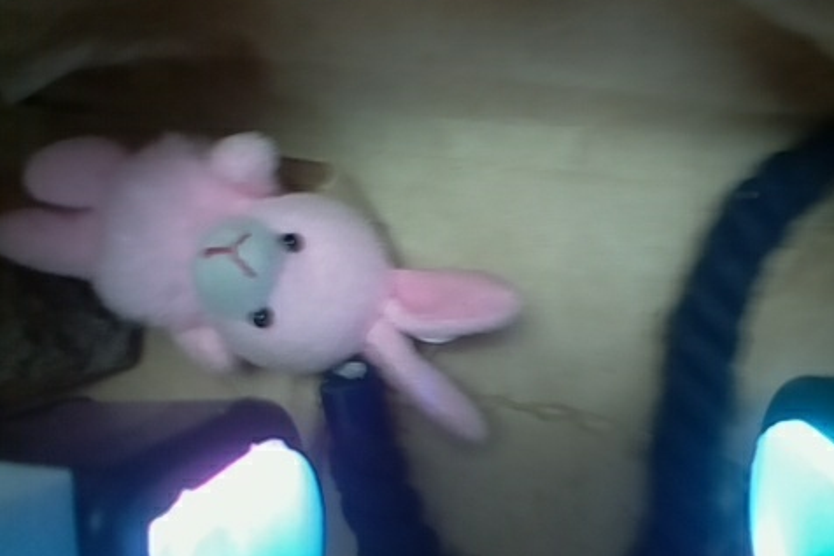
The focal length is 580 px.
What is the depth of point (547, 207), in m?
0.149
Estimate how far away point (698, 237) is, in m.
0.147
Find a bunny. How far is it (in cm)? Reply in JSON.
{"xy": [188, 242], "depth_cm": 11.4}
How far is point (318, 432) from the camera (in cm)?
13.8
